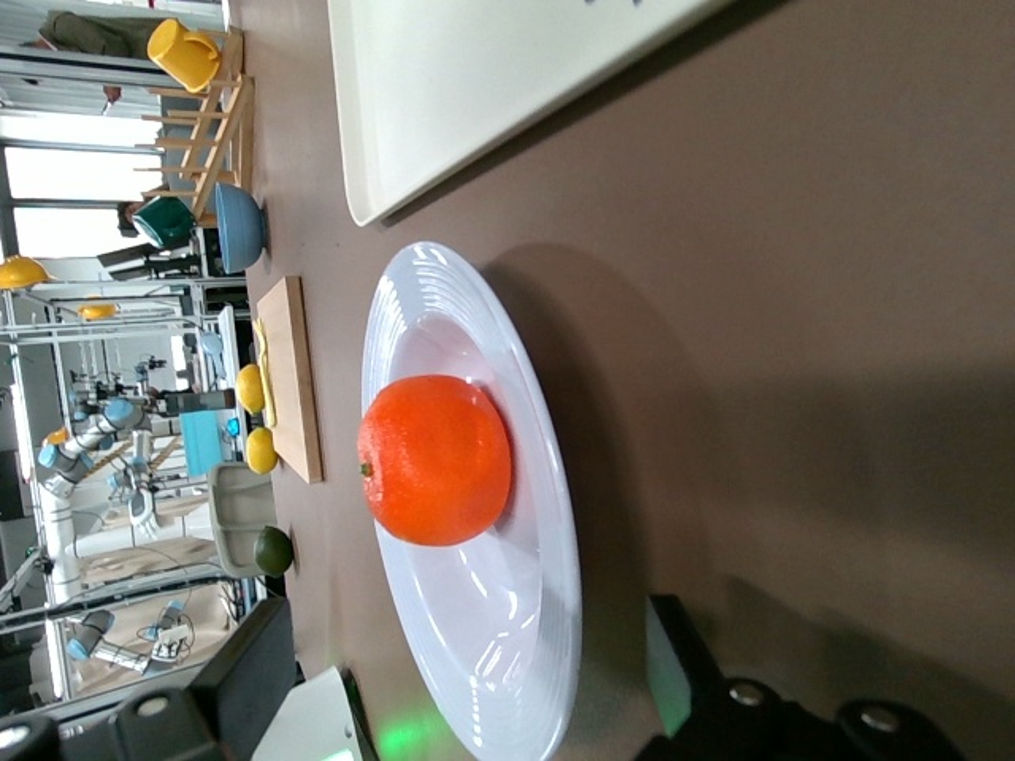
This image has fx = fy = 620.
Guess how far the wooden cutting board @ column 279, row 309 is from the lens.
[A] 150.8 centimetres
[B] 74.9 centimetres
B
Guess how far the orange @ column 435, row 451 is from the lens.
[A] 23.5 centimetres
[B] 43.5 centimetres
A
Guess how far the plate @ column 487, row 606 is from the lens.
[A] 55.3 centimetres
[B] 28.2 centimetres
B
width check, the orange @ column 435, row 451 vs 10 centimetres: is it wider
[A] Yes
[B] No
B
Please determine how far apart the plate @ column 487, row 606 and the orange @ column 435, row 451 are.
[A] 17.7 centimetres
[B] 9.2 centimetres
B
